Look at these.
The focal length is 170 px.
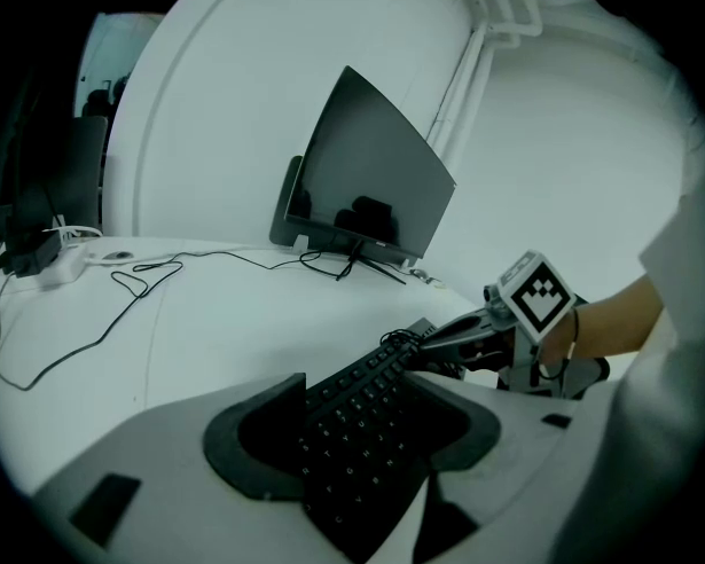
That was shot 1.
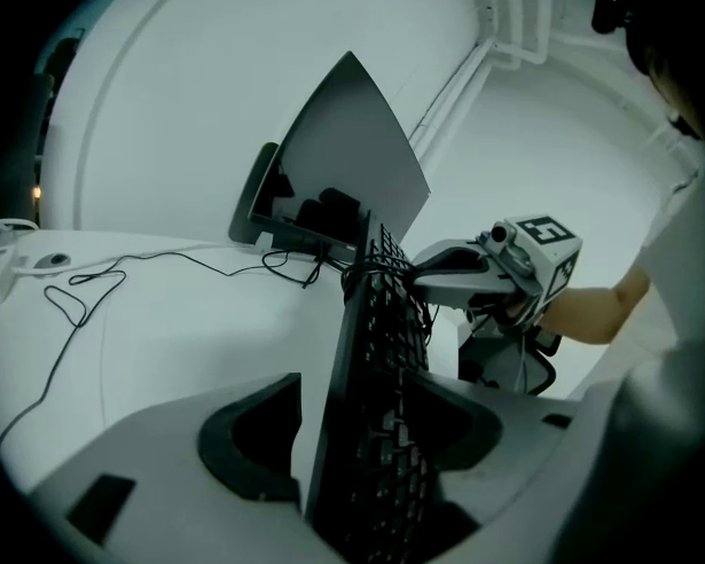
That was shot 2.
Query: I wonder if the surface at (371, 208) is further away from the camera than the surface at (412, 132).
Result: no
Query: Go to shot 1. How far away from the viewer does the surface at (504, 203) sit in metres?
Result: ~0.766 m
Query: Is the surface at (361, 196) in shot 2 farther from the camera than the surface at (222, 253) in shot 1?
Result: yes
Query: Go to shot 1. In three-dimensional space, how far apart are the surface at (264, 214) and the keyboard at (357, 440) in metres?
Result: ~0.568 m
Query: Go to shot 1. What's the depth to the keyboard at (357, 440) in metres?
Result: ~0.102 m
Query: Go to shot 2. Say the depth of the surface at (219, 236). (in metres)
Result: ~0.395 m
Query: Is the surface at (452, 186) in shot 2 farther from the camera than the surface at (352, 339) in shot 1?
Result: yes
